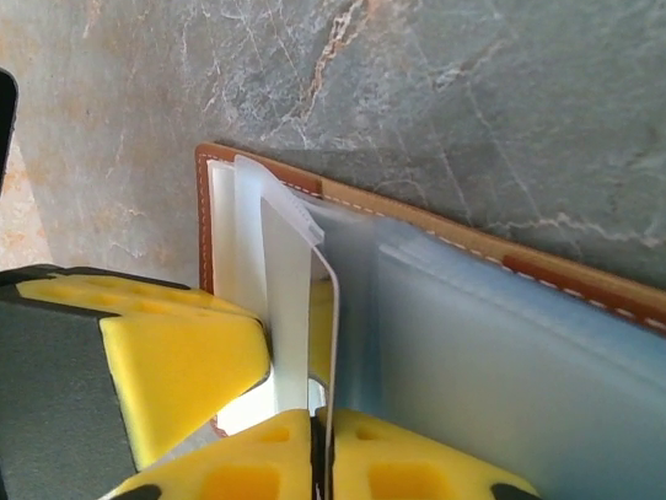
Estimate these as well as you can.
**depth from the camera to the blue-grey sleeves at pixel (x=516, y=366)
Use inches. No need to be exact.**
Approx. 3 inches.

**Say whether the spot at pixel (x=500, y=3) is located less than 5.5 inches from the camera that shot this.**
Yes.

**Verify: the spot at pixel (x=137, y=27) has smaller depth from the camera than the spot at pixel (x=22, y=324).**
No.

